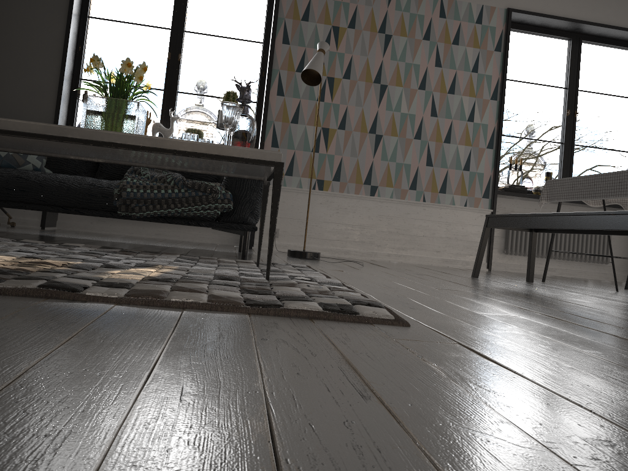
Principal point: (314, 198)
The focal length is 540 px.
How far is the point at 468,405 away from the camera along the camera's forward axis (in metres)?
0.76

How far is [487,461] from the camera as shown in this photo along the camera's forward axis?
1.86ft

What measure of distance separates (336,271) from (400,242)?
7.01 ft

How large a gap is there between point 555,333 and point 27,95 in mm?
4670

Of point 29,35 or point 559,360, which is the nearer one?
point 559,360

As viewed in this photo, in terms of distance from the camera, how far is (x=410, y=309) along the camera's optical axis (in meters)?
1.77

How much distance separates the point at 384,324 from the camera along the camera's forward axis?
139cm

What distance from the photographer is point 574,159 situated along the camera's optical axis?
39.5 metres

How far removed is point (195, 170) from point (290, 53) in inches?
108

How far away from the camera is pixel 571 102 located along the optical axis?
5727mm

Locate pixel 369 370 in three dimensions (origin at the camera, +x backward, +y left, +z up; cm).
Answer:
(-90, -9, -28)

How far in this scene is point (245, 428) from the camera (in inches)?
23.2

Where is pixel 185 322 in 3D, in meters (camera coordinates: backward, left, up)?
(-1.15, 0.27, -0.26)

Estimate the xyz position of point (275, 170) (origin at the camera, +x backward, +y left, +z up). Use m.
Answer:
(-2.05, 0.14, 0.11)

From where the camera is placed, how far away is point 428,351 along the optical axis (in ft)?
3.63

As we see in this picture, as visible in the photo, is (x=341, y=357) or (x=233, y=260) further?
(x=233, y=260)

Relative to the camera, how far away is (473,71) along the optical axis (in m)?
5.36

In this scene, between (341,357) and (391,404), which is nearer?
(391,404)

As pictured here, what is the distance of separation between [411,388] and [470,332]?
0.63m

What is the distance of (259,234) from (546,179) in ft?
12.7

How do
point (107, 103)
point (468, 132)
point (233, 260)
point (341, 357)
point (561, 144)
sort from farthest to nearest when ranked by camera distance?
point (561, 144)
point (468, 132)
point (233, 260)
point (107, 103)
point (341, 357)

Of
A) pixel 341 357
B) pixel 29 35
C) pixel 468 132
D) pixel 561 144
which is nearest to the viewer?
pixel 341 357

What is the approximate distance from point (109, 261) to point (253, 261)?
1.02 metres
